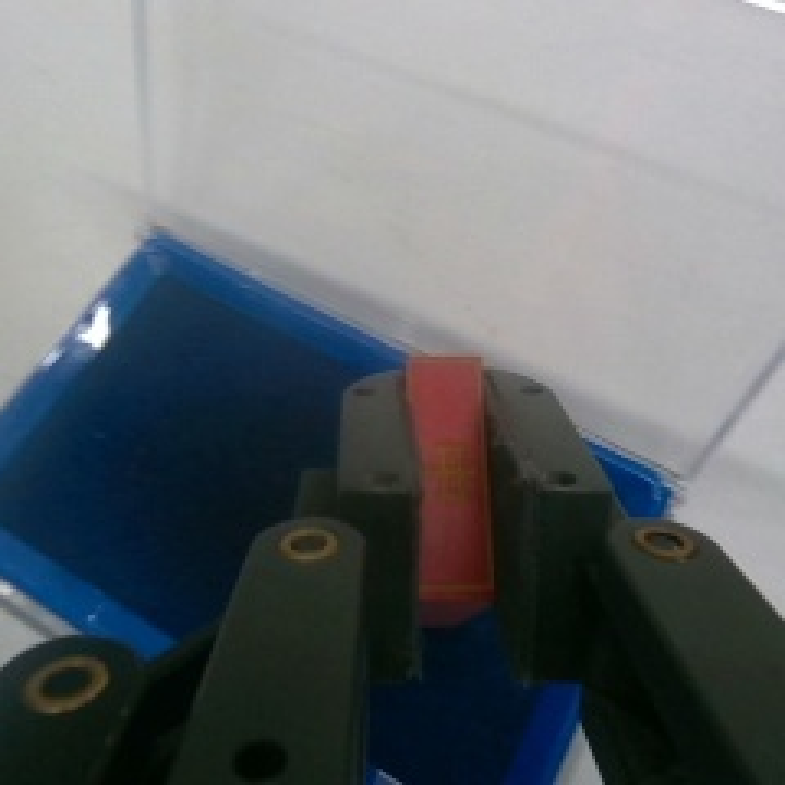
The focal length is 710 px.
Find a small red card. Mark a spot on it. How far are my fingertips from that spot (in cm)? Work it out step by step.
Where the fingertips would meet: at (434, 433), depth ≈ 11.2 cm
Small red card: at (449, 492), depth ≈ 9.5 cm
Ahead = object depth − fingertip depth = 9.5 − 11.2 = -1.7 cm
Right of the fingertips ≈ 0.1 cm
Down from the fingertips ≈ 0.7 cm
Straight-line distance = √(ahead² + right² + down²) = √((-1.7)² + 0.1² + 0.7²) = 1.8 cm
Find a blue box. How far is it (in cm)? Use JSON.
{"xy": [178, 443], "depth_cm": 15.1}
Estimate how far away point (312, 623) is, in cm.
6.0
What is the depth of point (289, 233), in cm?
19.3
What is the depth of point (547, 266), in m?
0.188
